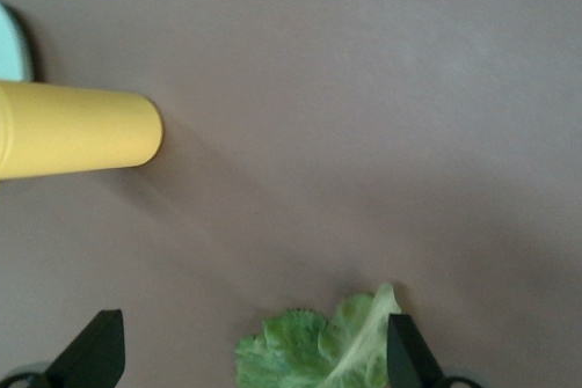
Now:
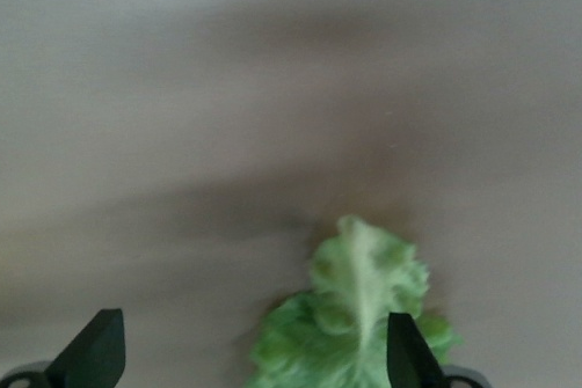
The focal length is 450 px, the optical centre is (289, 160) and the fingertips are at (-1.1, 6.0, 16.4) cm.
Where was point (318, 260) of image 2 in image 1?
[349, 302]
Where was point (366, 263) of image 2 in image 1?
[377, 321]
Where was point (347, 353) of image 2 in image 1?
[316, 374]
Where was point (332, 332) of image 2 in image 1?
[320, 352]
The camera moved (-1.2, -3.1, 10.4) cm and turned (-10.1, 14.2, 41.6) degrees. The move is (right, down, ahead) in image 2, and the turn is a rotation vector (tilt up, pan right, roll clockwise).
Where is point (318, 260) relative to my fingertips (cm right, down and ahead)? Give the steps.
In image 1: (349, 302)
Lens distortion: small
With the camera's turn undone = (349, 302) rotated by (10.1, -14.2, -41.6) degrees = (294, 189)
Parallax in y = 189 - 260 = -71 px
Pixels from centre = 189 - 160 = 29 px
Depth = (focal length * move down - pixels from centre * move ahead) / parallax = (450 * (-3.1) - 29 * 10.4) / (-71) = (-1395 - 301.6) / (-71) = -1696.6 / (-71) = 23.9 cm
Right of the camera = (x - centre x) * depth / focal length = (318 - 289) * 23.9 / 450 = 1.5 cm
Down from the camera = (y - centre y) * depth / focal length = (260 - 160) * 23.9 / 450 = 5.3 cm
Offset = (right, down, depth) - fingertips = (1.5, 5.3, 23.9) - (-1.1, 6.0, 16.4) = (2.6, -0.7, 7.5) cm
Would closing now pinch that exact spot? no
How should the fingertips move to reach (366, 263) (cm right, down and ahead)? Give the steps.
In image 1: (377, 321)
Lens distortion: small
With the camera's turn undone = (377, 321) rotated by (10.1, -14.2, -41.6) degrees = (324, 184)
Parallax in y = 184 - 263 = -79 px
Pixels from centre = 184 - 160 = 24 px
Depth = (focal length * move down - pixels from centre * move ahead) / parallax = (450 * (-3.1) - 24 * 10.4) / (-79) = (-1395 - 249.6) / (-79) = -1644.6 / (-79) = 20.8 cm
Right of the camera = (x - centre x) * depth / focal length = (366 - 289) * 20.8 / 450 = 3.6 cm
Down from the camera = (y - centre y) * depth / focal length = (263 - 160) * 20.8 / 450 = 4.8 cm
Offset = (right, down, depth) - fingertips = (3.6, 4.8, 20.8) - (-1.1, 6.0, 16.4) = (4.7, -1.2, 4.4) cm
Would closing now pinch that exact spot? no
